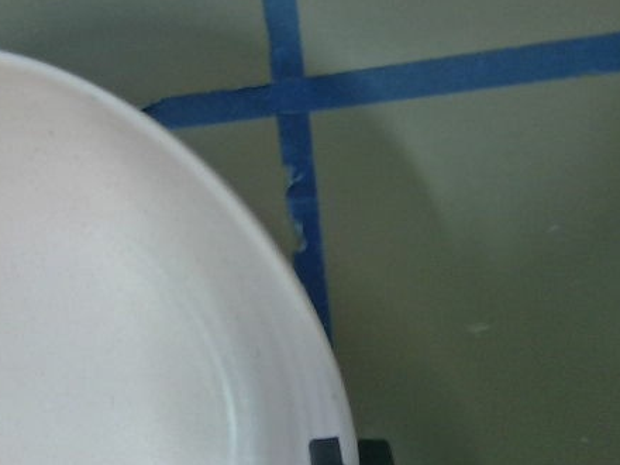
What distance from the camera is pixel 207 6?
0.19 meters

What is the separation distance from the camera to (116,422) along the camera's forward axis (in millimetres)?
199

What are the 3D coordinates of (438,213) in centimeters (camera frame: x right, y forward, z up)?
(3.8, 19.2, 0.6)

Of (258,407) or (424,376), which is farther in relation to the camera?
(424,376)

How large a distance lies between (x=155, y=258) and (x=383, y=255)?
6.8 centimetres

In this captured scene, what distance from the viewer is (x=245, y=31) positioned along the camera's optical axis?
0.631 ft

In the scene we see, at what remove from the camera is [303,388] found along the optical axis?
16.8 cm

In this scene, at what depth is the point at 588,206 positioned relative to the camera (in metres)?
0.18

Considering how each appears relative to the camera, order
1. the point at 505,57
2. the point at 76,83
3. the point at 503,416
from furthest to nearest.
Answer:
the point at 503,416, the point at 505,57, the point at 76,83

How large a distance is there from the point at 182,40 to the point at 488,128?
3.69 inches

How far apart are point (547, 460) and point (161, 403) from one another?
120 mm

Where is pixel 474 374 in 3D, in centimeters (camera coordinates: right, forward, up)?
(5.0, 20.1, -4.4)

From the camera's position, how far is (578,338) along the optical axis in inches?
7.52

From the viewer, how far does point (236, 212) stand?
164 millimetres

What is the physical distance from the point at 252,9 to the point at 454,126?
0.07m

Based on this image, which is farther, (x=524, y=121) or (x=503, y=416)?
(x=503, y=416)

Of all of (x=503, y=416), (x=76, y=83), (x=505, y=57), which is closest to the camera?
(x=76, y=83)

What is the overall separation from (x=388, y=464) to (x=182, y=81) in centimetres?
12.6

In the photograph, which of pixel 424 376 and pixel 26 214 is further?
pixel 424 376

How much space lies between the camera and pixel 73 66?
0.682ft

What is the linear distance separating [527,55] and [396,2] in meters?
0.04

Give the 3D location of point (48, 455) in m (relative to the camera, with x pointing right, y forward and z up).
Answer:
(-0.084, 0.208, -0.072)

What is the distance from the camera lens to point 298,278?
0.21 m
